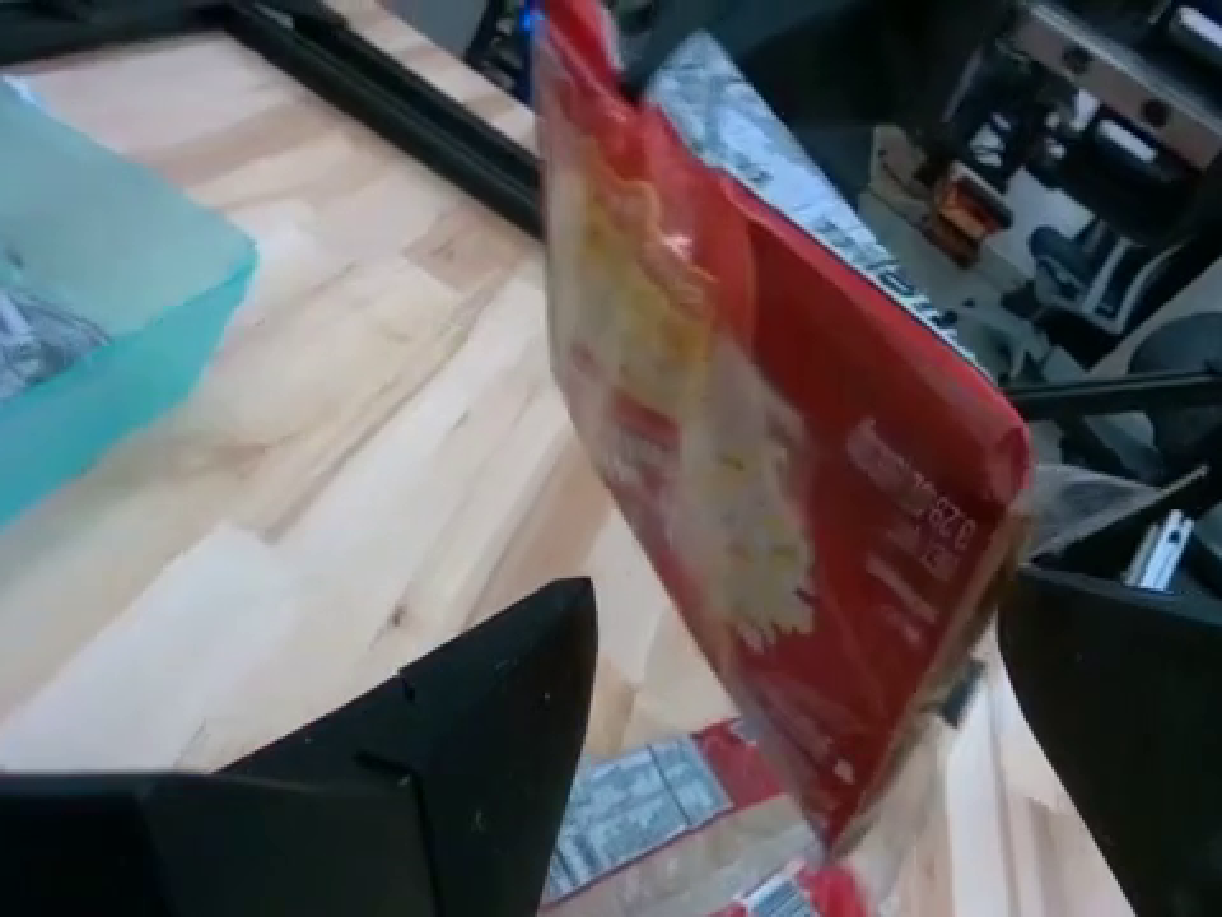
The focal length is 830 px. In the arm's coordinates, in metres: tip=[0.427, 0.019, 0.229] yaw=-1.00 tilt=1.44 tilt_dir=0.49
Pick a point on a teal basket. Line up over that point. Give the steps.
Teal basket: pixel (133, 255)
Where the gripper would land: (795, 610)
Offset right in the picture ≈ -0.194 m
Offset up in the picture ≈ 0.234 m
Picture right, in the arm's axes = (cos(yaw), sin(yaw)) = (cos(-1.00), sin(-1.00)) = (0.540, -0.841)
Picture up, in the arm's axes = (-sin(yaw), cos(yaw)) = (0.841, 0.540)
Move = offset right · picture right + offset up · picture up = -0.194 · (0.540, -0.841) + 0.234 · (0.841, 0.540) = (0.092, 0.290) m
Goal = tip + move = (0.427, 0.019) + (0.092, 0.290) = (0.519, 0.309) m
Distance to move = √(0.092² + 0.290²) = 0.304 m
Lined up already (within 0.02 m)? 0.304 ≥ 0.02, so no
